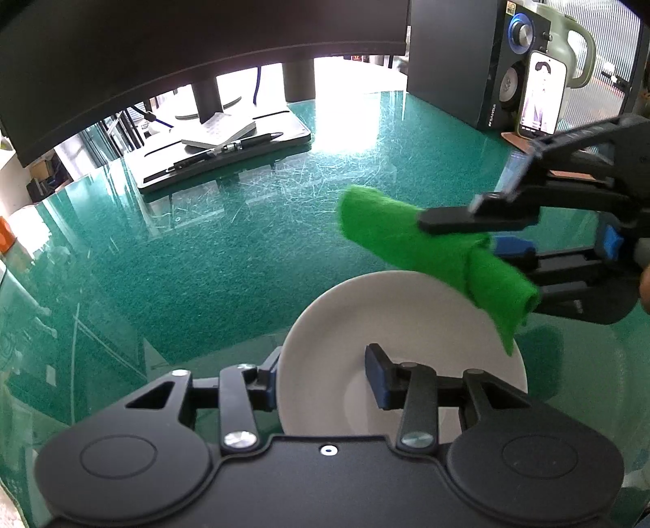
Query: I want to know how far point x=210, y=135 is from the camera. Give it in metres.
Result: about 0.334 m
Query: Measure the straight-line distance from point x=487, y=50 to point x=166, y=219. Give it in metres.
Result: about 0.472 m
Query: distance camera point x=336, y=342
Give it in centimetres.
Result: about 13.8 cm
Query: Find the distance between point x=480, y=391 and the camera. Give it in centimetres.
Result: about 7.7 cm
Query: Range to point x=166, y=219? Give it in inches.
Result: about 10.5 in
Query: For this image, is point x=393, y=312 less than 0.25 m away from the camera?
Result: yes
